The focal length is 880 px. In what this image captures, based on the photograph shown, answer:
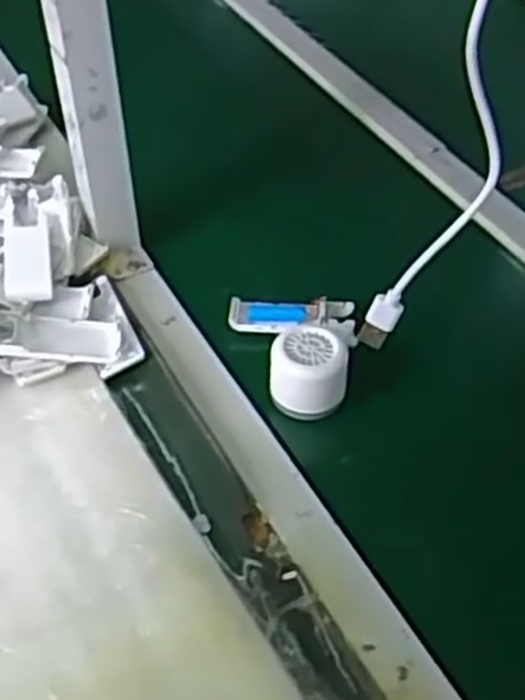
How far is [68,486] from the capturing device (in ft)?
2.05

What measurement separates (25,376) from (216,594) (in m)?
0.25

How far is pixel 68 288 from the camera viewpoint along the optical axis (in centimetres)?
74.9

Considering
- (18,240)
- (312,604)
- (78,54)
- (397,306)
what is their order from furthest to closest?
(18,240)
(78,54)
(312,604)
(397,306)

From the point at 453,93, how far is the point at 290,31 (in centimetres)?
34.6

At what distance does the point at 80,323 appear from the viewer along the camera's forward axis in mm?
715

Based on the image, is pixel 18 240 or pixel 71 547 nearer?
pixel 71 547

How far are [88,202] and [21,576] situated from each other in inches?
13.95

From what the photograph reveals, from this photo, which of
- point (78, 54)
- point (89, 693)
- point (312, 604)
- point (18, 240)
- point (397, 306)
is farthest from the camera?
point (18, 240)

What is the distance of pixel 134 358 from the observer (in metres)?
0.71

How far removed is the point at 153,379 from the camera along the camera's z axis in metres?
0.70

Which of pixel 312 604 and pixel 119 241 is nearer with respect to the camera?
pixel 312 604

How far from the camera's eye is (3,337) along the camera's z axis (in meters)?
0.69

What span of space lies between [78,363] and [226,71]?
54.4cm

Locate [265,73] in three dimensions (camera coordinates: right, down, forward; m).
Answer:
(0.002, -0.333, 1.094)

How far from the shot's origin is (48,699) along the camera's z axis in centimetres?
50.9

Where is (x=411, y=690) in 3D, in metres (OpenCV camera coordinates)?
(0.091, 0.208, 0.524)

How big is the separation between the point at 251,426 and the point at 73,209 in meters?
0.28

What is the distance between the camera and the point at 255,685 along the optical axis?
0.51 metres

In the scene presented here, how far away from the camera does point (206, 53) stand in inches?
44.54

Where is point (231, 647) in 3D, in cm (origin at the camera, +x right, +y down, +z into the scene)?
(-1.9, 18.5, 53.2)

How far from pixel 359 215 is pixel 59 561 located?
19.96 inches

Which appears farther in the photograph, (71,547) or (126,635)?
(71,547)
